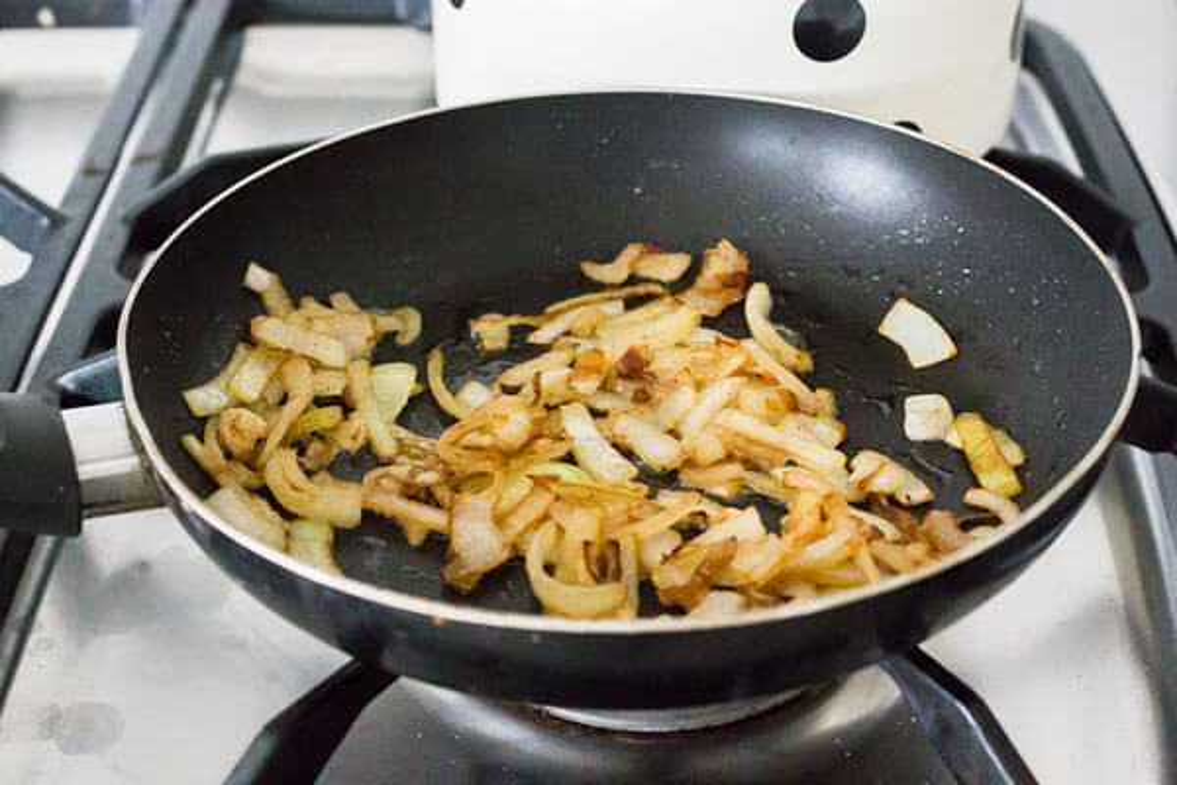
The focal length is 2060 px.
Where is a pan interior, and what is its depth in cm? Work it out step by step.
Position in the image: (675, 197)
Opposite edges: (165, 252), (1115, 291)
Span in pixels = sqrt((1115 - 165)^2 + (291 - 252)^2) = 951 px
True span: about 28.3 cm
Distance from the camera = focal length * true span / span in pixels = 2060 * 28.3 / 951 = 61.3 cm
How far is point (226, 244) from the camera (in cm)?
58.8
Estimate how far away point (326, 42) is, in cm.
76.9
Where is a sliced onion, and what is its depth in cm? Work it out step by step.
Position in the image: (783, 440)
Opposite edges: (718, 415), (844, 464)
Span in pixels = sqrt((844 - 718)^2 + (464 - 415)^2) = 135 px
True span: about 3.6 cm
Distance from the camera = focal length * true span / span in pixels = 2060 * 3.6 / 135 = 54.9 cm
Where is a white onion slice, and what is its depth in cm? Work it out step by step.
Position in the image: (595, 446)
Opposite edges: (562, 407), (622, 481)
Span in pixels = sqrt((622 - 562)^2 + (481 - 407)^2) = 95 px
True span: about 2.6 cm
Distance from the camera = focal length * true span / span in pixels = 2060 * 2.6 / 95 = 56.4 cm
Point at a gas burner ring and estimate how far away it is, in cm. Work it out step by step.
Position in the image: (671, 715)
Opposite edges: (536, 709), (807, 691)
Span in pixels = sqrt((807 - 536)^2 + (709 - 691)^2) = 272 px
True span: about 6.5 cm
Distance from the camera = focal length * true span / span in pixels = 2060 * 6.5 / 272 = 49.2 cm
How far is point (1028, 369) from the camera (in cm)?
57.5
